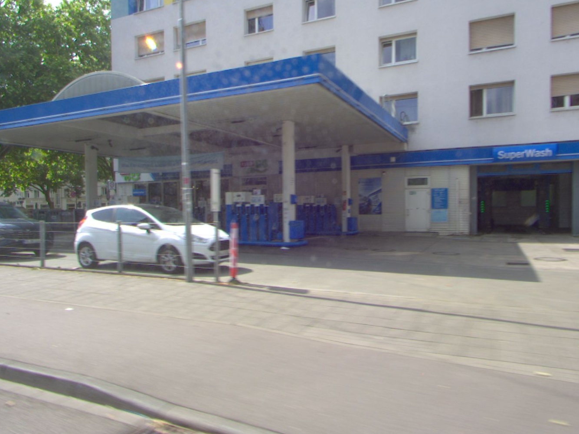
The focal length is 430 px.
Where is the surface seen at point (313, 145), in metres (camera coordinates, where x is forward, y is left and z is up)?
(20.64, -1.20, 3.36)

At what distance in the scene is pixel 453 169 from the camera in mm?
19502

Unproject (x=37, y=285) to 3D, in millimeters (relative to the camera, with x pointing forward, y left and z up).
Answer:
(8086, 4717, -1224)

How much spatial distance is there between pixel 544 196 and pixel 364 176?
37.3 ft

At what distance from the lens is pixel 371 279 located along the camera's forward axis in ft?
27.3

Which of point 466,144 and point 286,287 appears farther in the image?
point 466,144

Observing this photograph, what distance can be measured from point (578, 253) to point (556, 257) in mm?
1198

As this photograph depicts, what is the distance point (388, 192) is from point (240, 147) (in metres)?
8.46

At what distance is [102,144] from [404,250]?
14.6m

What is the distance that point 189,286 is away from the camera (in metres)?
7.66

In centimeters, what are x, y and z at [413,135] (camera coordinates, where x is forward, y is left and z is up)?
(2014, -593, 373)

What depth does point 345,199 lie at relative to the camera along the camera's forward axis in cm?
2094

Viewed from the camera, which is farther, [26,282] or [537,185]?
[537,185]

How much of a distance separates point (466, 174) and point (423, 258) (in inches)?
338

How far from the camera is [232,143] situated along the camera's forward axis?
71.4 ft

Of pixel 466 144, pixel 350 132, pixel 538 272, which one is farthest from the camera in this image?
pixel 466 144

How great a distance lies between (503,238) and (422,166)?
15.5ft

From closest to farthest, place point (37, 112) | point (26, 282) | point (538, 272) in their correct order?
point (26, 282), point (538, 272), point (37, 112)

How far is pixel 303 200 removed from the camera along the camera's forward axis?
21892 millimetres

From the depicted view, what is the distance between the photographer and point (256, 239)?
15.7 meters

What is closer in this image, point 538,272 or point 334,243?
point 538,272

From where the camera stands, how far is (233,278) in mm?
7827

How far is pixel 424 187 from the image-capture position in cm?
2012
